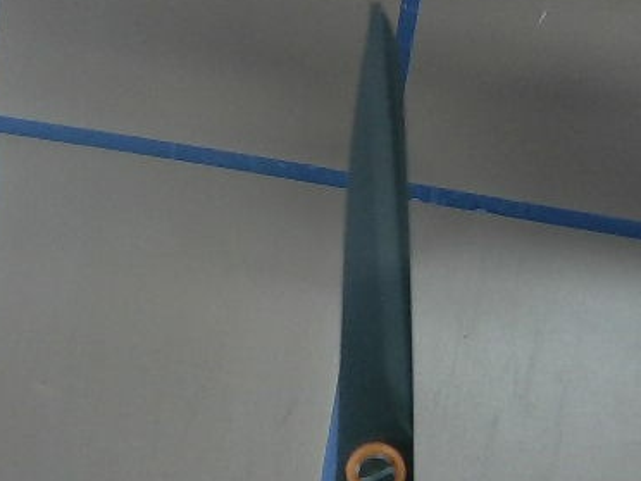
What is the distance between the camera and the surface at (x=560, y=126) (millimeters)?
448 mm
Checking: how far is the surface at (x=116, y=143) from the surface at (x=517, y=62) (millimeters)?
235 mm
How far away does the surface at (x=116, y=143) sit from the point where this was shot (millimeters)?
471 mm
